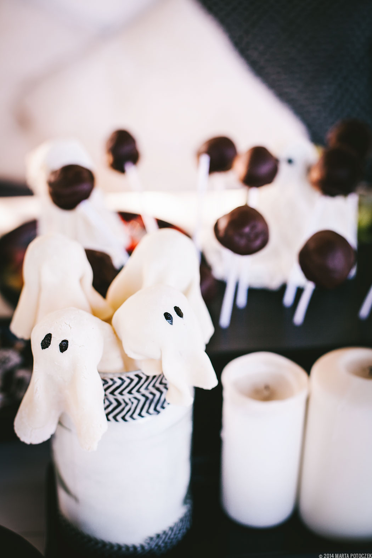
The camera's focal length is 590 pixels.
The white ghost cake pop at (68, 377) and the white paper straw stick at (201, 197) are 20cm apart.
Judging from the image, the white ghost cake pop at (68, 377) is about 7cm long.
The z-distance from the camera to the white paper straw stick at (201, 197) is 46cm.
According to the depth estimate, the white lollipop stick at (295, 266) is 46cm from the camera.
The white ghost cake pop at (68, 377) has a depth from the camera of 31cm.
